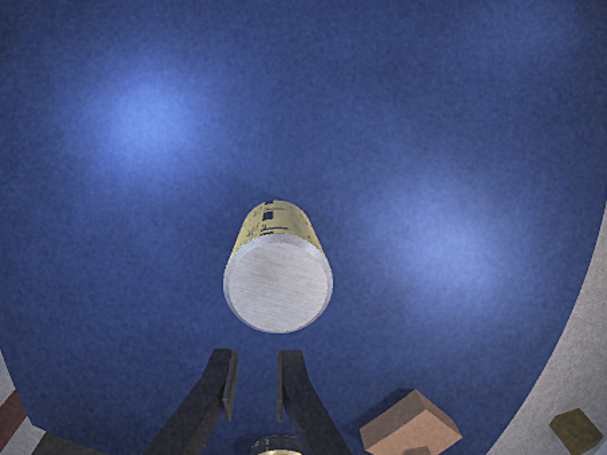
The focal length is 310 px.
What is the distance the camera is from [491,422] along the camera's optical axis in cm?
41.7

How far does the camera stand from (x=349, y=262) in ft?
1.023

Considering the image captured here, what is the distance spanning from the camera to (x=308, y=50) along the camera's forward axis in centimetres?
25.7

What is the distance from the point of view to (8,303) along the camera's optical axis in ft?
0.941

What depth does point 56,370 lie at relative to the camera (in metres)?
0.318

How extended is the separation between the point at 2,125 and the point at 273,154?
13.06 inches

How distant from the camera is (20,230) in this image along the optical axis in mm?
267

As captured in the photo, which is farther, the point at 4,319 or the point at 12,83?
the point at 4,319

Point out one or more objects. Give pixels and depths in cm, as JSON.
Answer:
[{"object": "box", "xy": [409, 431], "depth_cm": 33.8}, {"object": "can", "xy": [277, 270], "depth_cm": 17.7}]

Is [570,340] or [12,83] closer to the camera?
[12,83]

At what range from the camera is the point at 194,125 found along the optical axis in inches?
10.43

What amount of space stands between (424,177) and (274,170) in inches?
5.81

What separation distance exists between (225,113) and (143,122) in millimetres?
80

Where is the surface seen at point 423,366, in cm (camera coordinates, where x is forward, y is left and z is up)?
(35.8, -15.7, -17.5)

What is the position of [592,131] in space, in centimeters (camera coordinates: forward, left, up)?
(30.0, -41.4, 14.2)

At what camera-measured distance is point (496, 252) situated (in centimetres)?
32.6

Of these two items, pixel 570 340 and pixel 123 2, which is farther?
pixel 570 340

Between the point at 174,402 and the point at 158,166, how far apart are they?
0.978 ft
